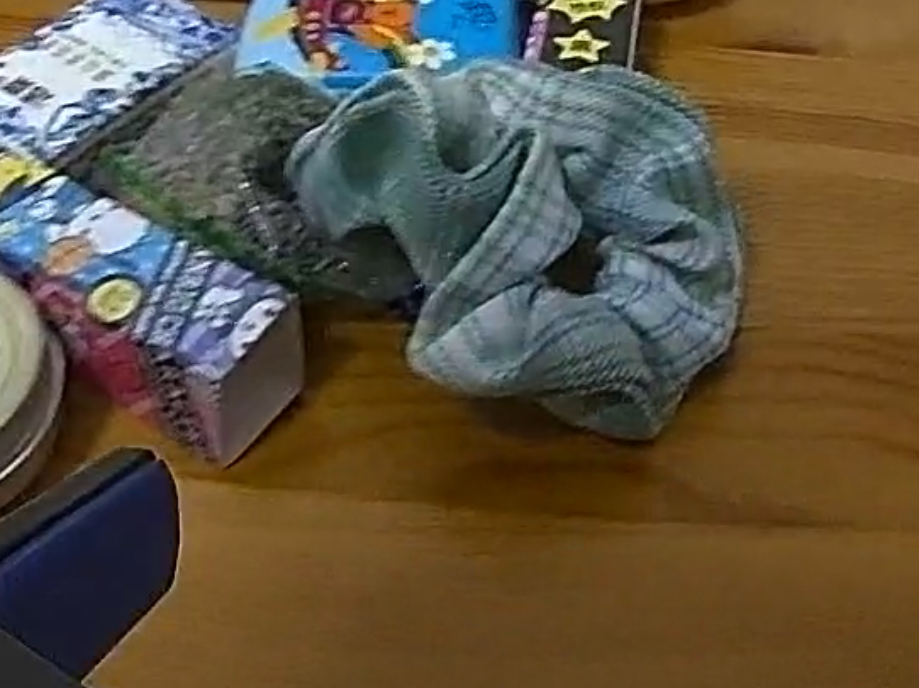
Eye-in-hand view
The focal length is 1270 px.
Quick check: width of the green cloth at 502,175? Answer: around 0.092 meters
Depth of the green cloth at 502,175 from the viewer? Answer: around 0.220 meters
